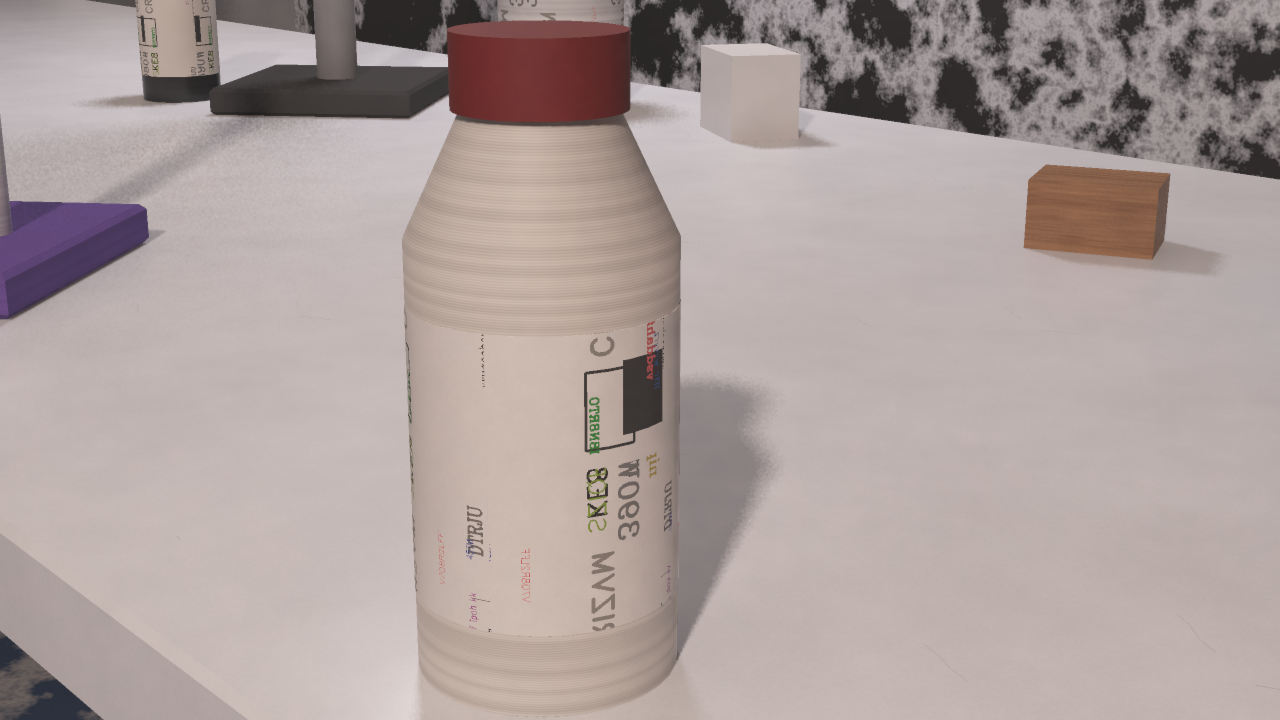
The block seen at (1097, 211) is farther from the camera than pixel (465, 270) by 34.6 cm.
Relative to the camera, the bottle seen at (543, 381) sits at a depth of 26.7 cm.
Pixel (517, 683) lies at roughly 28.3 cm from the camera.
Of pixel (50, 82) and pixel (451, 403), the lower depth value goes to pixel (451, 403).
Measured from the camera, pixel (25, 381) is 46.5 cm away.
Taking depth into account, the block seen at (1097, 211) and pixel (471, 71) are 39.6 cm apart.
